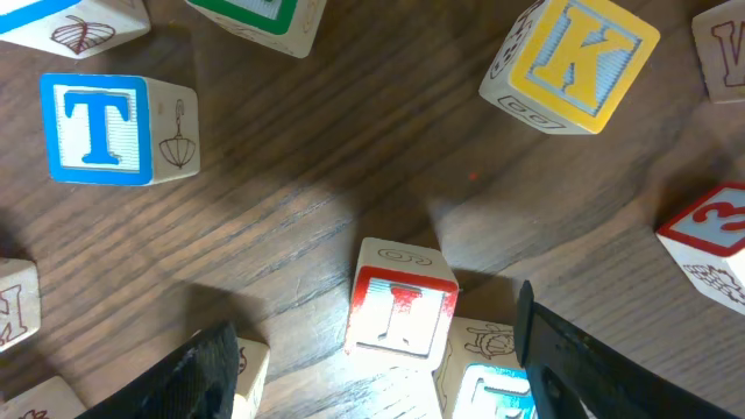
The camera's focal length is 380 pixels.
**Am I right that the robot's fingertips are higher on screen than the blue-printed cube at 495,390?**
yes

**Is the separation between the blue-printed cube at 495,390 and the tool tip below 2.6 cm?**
no

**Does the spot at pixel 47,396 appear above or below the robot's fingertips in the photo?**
below

